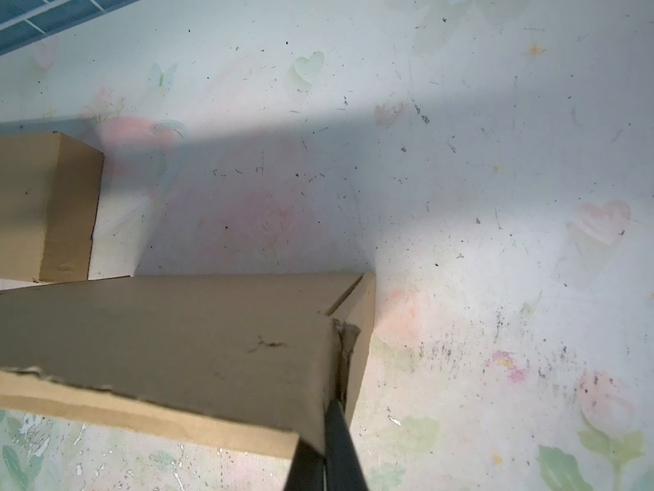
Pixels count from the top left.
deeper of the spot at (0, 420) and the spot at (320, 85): the spot at (0, 420)
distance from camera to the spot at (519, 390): 223 mm
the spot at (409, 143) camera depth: 269 mm
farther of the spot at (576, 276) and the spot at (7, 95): the spot at (7, 95)
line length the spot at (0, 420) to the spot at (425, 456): 543 mm
